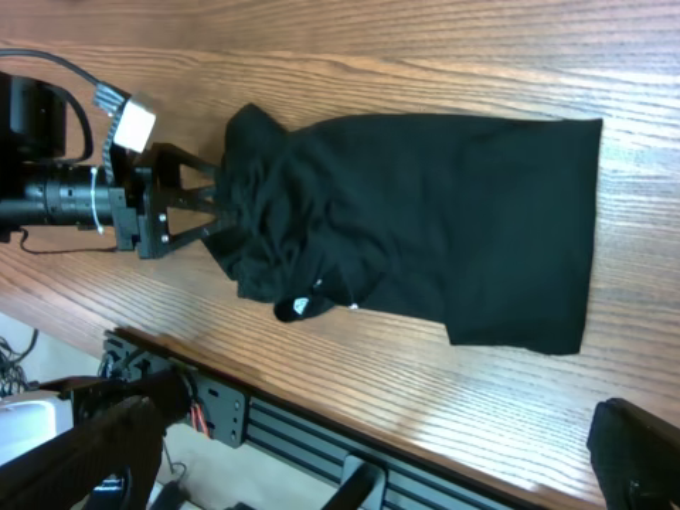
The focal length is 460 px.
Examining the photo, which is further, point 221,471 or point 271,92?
point 221,471

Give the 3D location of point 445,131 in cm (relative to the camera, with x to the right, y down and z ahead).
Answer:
(9.2, -10.8, 39.3)

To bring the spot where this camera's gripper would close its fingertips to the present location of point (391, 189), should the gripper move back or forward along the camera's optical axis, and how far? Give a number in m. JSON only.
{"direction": "forward", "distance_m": 0.312}

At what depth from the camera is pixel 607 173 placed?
34.3 centimetres

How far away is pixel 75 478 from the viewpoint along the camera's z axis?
7.2 centimetres

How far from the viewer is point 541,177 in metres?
0.35

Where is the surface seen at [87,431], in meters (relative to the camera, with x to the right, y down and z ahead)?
(-0.041, 0.029, 0.078)

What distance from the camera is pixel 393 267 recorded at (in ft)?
1.38

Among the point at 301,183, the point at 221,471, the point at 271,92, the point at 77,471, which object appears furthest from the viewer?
the point at 221,471

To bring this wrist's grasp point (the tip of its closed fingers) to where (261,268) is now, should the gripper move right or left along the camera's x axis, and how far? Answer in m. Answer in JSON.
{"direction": "left", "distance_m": 0.086}

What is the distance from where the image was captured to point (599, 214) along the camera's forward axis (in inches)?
13.70

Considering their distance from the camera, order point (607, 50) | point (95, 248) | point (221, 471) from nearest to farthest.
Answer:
1. point (607, 50)
2. point (95, 248)
3. point (221, 471)

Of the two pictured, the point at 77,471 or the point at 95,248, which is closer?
the point at 77,471

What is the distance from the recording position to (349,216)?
42.8 centimetres

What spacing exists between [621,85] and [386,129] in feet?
0.63

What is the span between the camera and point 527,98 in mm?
367

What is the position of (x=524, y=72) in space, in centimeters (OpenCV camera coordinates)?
(15.3, -15.0, 36.6)

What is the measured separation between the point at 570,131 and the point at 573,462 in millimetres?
276

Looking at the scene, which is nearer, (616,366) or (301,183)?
(616,366)

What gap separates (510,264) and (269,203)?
234 millimetres

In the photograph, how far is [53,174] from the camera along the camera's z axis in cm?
41.2

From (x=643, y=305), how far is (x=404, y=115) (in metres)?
0.26

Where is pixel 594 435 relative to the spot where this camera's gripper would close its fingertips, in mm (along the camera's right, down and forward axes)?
(46, 3, -4)

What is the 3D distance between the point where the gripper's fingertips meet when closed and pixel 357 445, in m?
0.40

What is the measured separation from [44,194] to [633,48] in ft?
1.61

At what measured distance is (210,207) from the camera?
423 mm

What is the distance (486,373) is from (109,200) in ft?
1.18
